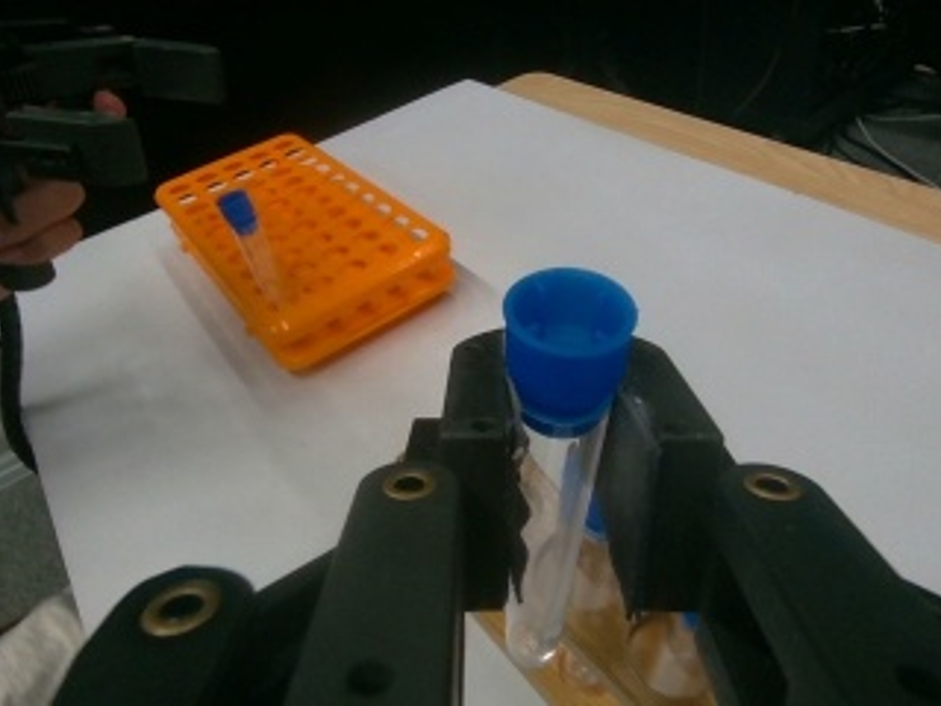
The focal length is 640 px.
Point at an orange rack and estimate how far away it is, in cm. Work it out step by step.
Position in the image: (360, 248)
Edge pixels: (220, 287), (383, 192)
Span in pixels = sqrt((383 - 220)**2 + (287 - 192)**2) = 189 px
Actual span ~ 12.5 cm
Depth = focal length * actual span / span in pixels = 640 * 12.5 / 189 = 42.3 cm
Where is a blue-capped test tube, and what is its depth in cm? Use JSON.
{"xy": [571, 316], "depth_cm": 8.3}
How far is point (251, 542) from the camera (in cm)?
30.4
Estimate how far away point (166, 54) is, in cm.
29.4
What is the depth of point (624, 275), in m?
0.416
